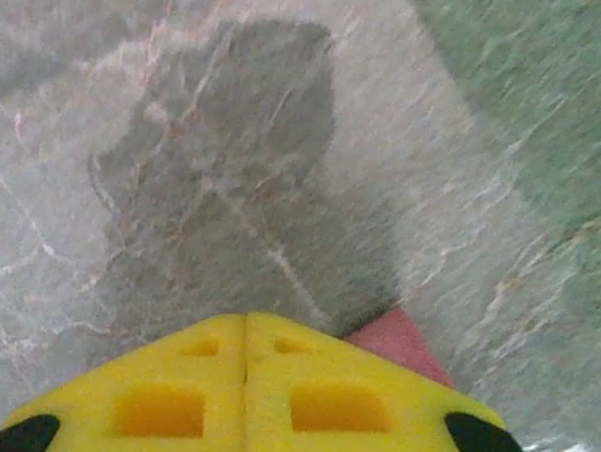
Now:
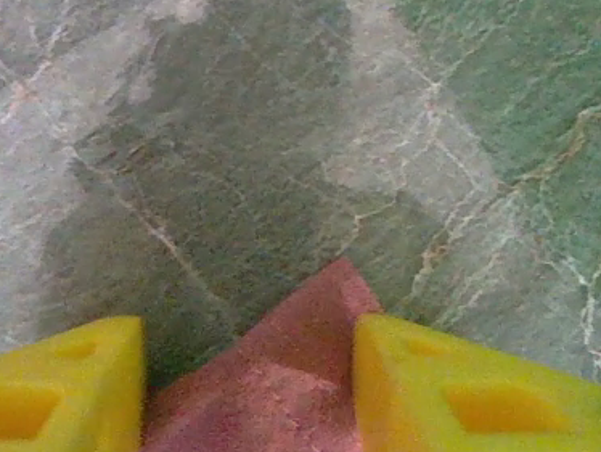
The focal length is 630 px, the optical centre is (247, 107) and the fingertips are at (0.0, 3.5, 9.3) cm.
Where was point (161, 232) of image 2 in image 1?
[279, 254]
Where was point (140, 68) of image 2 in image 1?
[271, 116]
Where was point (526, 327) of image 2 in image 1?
[581, 353]
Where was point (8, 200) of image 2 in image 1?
[151, 219]
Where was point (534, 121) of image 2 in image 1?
[595, 179]
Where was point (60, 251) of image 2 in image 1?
[191, 266]
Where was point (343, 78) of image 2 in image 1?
[439, 133]
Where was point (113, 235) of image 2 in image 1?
[238, 255]
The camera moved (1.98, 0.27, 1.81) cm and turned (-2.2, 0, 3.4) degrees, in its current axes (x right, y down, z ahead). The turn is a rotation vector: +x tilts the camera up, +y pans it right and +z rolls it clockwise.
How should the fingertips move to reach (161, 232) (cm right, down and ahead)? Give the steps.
Same point in image 1: (279, 254)
Lens distortion: small
Corrected for the turn = (279, 254) rotated by (2.2, 0, -3.4) degrees = (287, 227)
Disparity in x = 287 - 161 = 126 px
Pixels from centre = 287 - 247 = 40 px
Depth = (focal length * move right - pixels from centre * move ahead) / disparity = (630 * 1.98 - 40 * 1.81) / 126 = (1247.4 - 72.4) / 126 = 1175 / 126 = 9.3 cm
Right of the camera = (x - centre x) * depth / focal length = (161 - 247) * 9.3 / 630 = -1.3 cm
Down from the camera = (y - centre y) * depth / focal length = (232 - 107) * 9.3 / 630 = 1.8 cm
Offset = (right, down, depth) - fingertips = (-1.3, 1.8, 9.3) - (0.0, 3.5, 9.3) = (-1.3, -1.7, 0.0) cm
Would closing now pinch that exact spot? maybe
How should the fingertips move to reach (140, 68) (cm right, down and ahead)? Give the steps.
Same point in image 1: (271, 116)
Lens distortion: small
Corrected for the turn = (271, 116) rotated by (2.2, 0, -3.4) degrees = (271, 90)
Disparity in x = 271 - 140 = 131 px
Pixels from centre = 271 - 247 = 24 px
Depth = (focal length * move right - pixels from centre * move ahead) / disparity = (630 * 1.98 - 24 * 1.81) / 131 = (1247.4 - 43.44) / 131 = 1203.96 / 131 = 9.2 cm
Right of the camera = (x - centre x) * depth / focal length = (140 - 247) * 9.2 / 630 = -1.6 cm
Down from the camera = (y - centre y) * depth / focal length = (68 - 107) * 9.2 / 630 = -0.6 cm
Offset = (right, down, depth) - fingertips = (-1.6, -0.6, 9.2) - (0.0, 3.5, 9.3) = (-1.6, -4.1, -0.1) cm
Would closing now pinch that exact spot? no
